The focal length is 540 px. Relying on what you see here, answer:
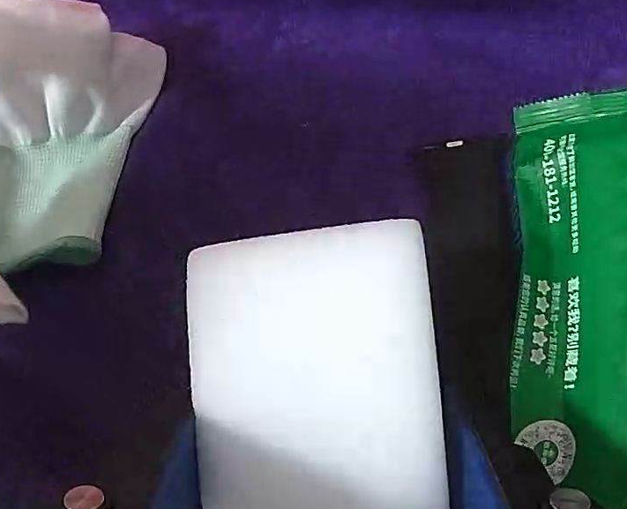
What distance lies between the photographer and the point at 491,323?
13.4 cm

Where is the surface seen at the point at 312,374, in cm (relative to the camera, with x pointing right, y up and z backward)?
(0.0, -2.4, -10.6)

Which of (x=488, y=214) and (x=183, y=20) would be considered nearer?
(x=488, y=214)

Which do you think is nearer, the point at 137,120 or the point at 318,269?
the point at 318,269

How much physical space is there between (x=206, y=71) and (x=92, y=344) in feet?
0.380

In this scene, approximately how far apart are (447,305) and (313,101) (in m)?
0.089

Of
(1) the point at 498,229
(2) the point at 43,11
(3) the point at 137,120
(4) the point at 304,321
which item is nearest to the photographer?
(4) the point at 304,321

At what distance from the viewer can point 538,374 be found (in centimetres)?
12.3

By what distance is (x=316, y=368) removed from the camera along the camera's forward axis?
0.347 feet

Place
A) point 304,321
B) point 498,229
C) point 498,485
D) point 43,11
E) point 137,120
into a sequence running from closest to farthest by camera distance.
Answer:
point 498,485, point 304,321, point 498,229, point 43,11, point 137,120

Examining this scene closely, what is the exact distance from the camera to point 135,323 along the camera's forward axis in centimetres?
16.9

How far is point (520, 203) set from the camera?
0.145 metres

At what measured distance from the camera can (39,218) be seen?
193 mm

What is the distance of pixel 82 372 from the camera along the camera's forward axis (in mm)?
167

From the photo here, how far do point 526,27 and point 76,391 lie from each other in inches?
7.57

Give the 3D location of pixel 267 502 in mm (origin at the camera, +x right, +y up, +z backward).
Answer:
(-9, -48, -97)

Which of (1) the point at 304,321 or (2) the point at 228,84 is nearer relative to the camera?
(1) the point at 304,321

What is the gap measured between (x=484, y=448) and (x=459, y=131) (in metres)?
0.105

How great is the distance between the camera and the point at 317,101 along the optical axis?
18.5 cm

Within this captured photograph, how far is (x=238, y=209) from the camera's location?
0.575 ft

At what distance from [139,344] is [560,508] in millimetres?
133

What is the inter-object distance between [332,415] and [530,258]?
7.1 centimetres

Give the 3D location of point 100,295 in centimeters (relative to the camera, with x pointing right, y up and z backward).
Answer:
(-7.3, -1.4, -17.7)
